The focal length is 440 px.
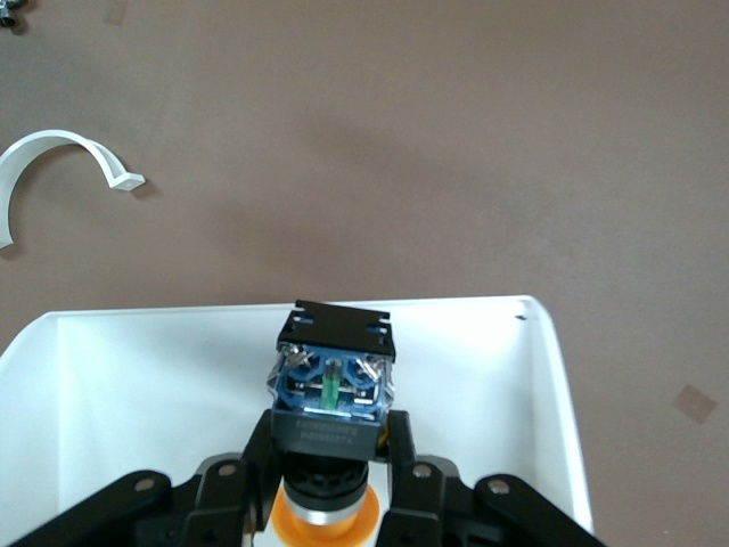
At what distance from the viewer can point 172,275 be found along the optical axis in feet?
1.526

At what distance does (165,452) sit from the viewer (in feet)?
0.868

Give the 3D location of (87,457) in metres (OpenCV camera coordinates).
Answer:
(-0.168, 0.109, 0.261)

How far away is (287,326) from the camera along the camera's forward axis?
143 millimetres

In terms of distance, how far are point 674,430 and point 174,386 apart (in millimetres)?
414

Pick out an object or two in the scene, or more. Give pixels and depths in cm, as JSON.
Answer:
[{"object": "drawer floor", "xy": [137, 376], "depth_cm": 25.9}]

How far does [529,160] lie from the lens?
412 mm

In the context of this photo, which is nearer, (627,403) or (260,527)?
(260,527)

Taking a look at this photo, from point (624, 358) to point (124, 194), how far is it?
1.734 feet

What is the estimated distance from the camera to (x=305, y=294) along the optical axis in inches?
17.42

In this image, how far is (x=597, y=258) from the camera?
1.314 ft

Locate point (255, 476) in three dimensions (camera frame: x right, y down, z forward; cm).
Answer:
(-3.1, 5.6, 12.2)

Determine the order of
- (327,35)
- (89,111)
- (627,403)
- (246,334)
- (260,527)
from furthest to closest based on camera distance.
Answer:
(89,111) > (327,35) > (627,403) > (246,334) > (260,527)

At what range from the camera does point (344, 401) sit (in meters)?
0.134

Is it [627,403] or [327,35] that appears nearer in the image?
[627,403]

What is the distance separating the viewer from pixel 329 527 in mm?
147

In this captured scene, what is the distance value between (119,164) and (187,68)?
0.127 metres

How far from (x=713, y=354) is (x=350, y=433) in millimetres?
398
